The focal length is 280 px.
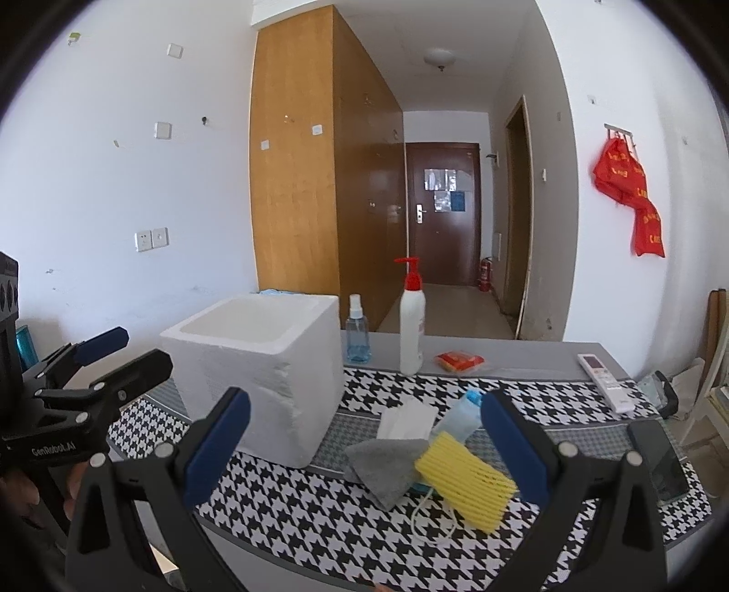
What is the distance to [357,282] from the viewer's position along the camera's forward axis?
74.89 inches

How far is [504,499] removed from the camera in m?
0.21

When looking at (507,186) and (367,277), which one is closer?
(367,277)

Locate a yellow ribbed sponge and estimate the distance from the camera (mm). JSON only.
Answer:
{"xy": [465, 481], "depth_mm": 214}

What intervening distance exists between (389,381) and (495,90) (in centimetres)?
340.7

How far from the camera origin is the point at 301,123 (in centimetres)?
131.7

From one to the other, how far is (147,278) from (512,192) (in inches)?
114.45

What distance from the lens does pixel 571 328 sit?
1.16 m

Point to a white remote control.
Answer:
[604, 376]

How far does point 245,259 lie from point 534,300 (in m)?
1.96

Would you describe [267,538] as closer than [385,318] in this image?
Yes

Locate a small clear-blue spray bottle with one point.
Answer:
(358, 337)

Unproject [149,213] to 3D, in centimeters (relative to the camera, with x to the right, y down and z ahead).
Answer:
(-94.9, -42.5, 90.5)

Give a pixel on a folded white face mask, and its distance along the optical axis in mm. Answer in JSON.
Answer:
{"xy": [408, 421], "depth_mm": 338}

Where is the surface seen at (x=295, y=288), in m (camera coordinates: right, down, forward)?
(-0.432, -0.136, 1.689)

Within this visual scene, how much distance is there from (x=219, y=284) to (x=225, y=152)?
0.77 meters

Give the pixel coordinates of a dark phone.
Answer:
(659,460)

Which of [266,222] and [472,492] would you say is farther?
[266,222]

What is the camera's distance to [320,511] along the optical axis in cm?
22.8

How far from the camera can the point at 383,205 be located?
8.026 feet

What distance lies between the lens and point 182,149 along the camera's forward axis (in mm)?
987

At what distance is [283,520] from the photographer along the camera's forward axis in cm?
21.4

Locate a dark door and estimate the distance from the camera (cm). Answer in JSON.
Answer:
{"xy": [440, 214], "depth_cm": 358.4}
